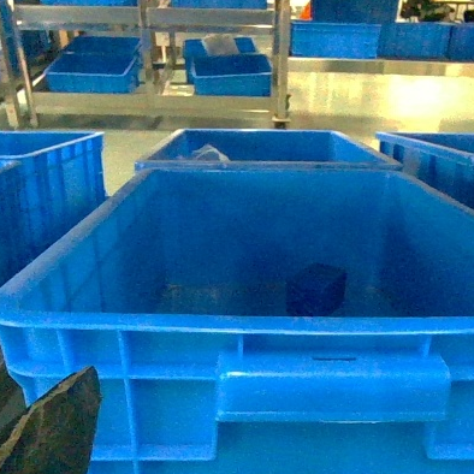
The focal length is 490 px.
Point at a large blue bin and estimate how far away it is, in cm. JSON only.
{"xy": [307, 149], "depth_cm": 101.3}
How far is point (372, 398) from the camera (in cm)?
21.4
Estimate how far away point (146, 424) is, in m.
0.24
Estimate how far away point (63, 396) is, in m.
0.09
